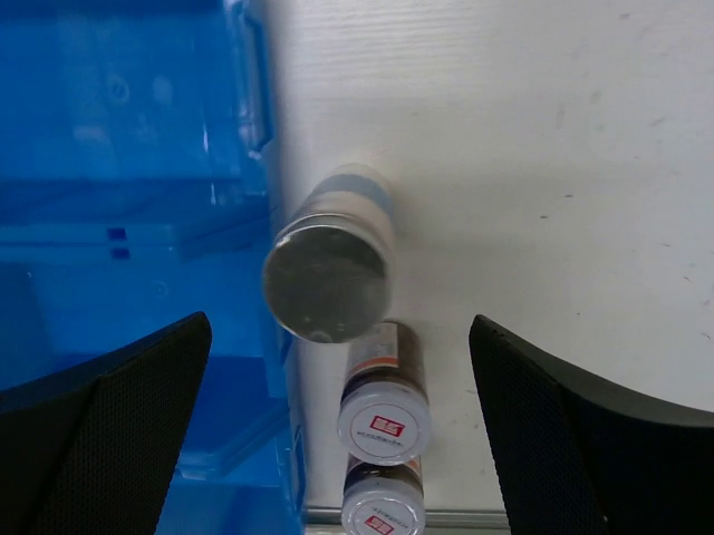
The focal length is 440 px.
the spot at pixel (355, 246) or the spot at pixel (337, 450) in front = spot at pixel (355, 246)
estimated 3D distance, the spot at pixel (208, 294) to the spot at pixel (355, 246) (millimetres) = 217
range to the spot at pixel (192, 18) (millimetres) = 281
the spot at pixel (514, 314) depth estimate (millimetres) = 348
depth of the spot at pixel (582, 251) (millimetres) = 325
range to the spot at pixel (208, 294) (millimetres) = 357
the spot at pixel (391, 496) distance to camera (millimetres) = 305
